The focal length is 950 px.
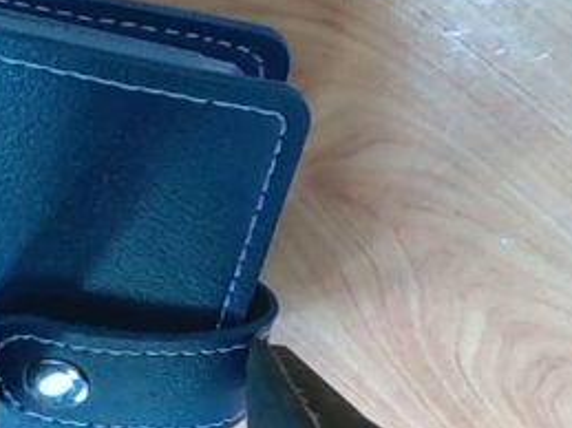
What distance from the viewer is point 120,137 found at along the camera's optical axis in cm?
12.5

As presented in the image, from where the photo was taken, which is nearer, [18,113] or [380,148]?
[18,113]

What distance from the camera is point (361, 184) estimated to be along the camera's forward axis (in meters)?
0.149

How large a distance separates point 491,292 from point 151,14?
71mm

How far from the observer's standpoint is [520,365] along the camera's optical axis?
16.7 cm

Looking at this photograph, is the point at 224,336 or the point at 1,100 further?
the point at 224,336

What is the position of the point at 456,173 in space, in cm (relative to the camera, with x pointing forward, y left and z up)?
(14.8, -2.4, 0.6)

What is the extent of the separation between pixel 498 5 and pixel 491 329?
55 millimetres

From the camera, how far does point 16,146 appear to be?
0.125 meters

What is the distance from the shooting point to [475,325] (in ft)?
0.533

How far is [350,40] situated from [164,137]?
0.101 feet

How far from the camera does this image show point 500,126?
0.475 feet

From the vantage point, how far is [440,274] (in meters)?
0.157

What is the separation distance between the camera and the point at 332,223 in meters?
0.152

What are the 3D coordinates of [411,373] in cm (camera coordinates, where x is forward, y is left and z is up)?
(16.7, -2.1, -2.8)

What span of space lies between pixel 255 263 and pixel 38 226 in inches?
1.24

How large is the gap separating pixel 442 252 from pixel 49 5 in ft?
0.235

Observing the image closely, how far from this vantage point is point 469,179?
0.149m

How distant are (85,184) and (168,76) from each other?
0.063ft

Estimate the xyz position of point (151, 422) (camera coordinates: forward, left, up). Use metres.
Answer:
(0.147, 0.021, -0.033)
